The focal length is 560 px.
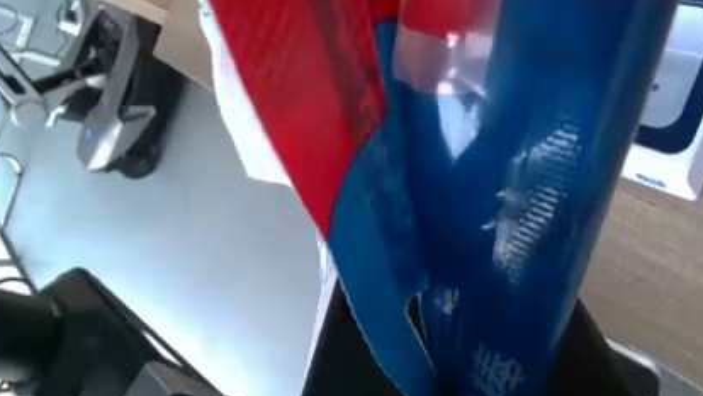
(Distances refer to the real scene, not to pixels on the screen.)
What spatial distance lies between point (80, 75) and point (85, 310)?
1645mm

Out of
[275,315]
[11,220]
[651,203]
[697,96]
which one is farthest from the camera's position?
[11,220]

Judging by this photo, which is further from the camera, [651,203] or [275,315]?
[275,315]

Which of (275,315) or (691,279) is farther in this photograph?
(275,315)

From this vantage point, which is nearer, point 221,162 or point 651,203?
point 651,203

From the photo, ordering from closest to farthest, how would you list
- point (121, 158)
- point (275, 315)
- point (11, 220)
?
1. point (275, 315)
2. point (121, 158)
3. point (11, 220)

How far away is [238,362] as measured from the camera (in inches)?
65.77

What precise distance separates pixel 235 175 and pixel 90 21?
0.872 meters

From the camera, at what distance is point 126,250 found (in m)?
2.169

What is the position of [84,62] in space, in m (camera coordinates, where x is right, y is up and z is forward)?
(-0.973, 0.497, 2.071)

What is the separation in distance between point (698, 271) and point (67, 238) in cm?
261.8

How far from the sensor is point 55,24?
2704mm

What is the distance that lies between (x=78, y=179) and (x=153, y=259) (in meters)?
0.741

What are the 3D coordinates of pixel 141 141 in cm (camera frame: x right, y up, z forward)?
(-74.4, 20.1, 201.8)

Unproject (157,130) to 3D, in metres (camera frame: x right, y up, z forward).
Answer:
(-0.711, 0.251, 2.080)

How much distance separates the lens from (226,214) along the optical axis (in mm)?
1833

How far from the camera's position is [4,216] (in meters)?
2.979

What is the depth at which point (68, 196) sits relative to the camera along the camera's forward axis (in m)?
2.555

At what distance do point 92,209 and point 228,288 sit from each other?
38.11 inches

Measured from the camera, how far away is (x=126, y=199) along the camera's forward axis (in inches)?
87.91

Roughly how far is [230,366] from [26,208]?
5.720 ft

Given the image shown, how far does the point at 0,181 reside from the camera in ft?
10.131

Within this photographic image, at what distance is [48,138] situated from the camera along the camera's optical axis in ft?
9.119
